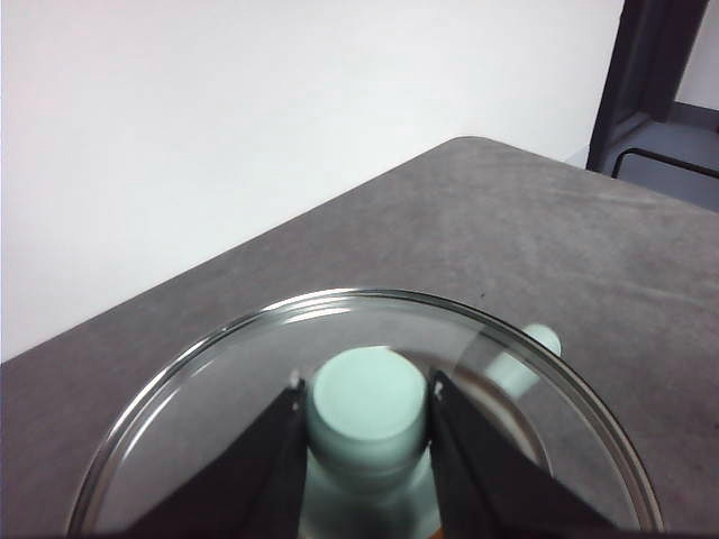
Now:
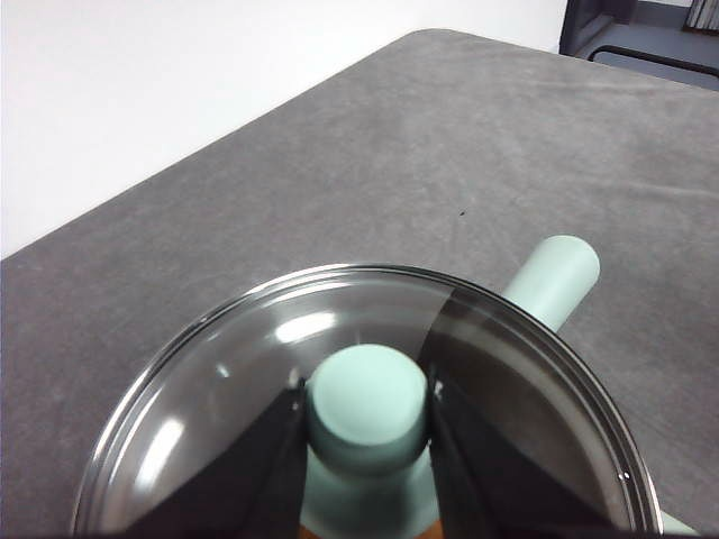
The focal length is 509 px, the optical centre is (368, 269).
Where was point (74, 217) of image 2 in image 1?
[181, 271]
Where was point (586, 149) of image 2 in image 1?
[590, 252]
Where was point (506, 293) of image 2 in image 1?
[499, 360]
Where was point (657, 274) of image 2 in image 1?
[634, 360]
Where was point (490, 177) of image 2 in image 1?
[507, 268]
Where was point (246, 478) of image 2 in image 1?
on the gripper
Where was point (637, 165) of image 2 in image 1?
[630, 269]
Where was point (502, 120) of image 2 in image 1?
[523, 221]
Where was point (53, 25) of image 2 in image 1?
[193, 135]
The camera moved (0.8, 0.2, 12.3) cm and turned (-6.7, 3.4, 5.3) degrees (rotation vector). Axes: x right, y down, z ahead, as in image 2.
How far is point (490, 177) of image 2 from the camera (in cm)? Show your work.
In image 1: (507, 268)
Lens distortion: small
Corrected for the turn = (507, 268) rotated by (6.7, -3.4, -5.3) degrees = (473, 197)
Parallax in y = 197 - 177 = 20 px
Pixels from centre = 197 - 269 = -72 px
Depth = (focal length * move down - pixels from centre * move ahead) / parallax = (509 * 0.2 - (-72) * 12.3) / 20 = (101.8 - (-885.6)) / 20 = 987.4 / 20 = 49.4 cm
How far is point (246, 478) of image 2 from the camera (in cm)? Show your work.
In image 1: it moves with the camera, so can't triangulate
Depth ≈ 7.9 cm
